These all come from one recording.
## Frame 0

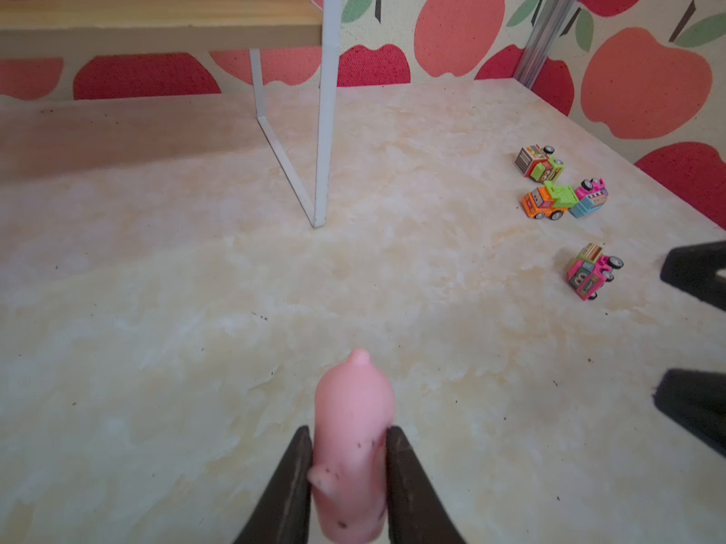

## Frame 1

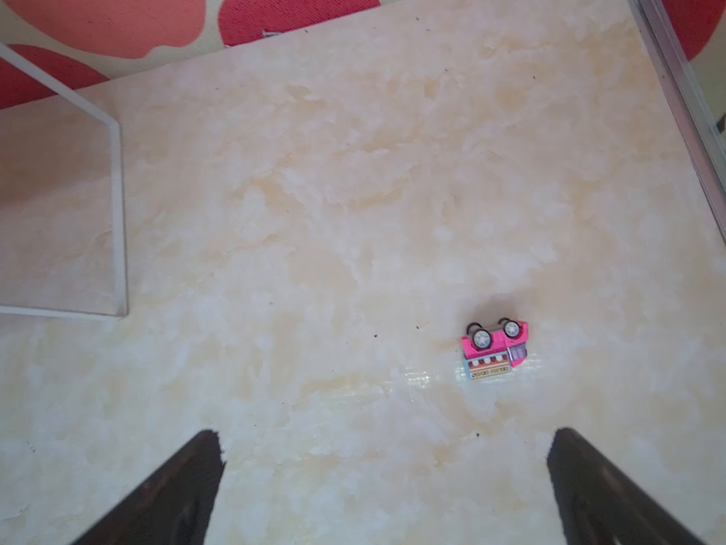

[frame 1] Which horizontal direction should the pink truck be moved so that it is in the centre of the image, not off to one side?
left
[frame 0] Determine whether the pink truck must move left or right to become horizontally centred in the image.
left
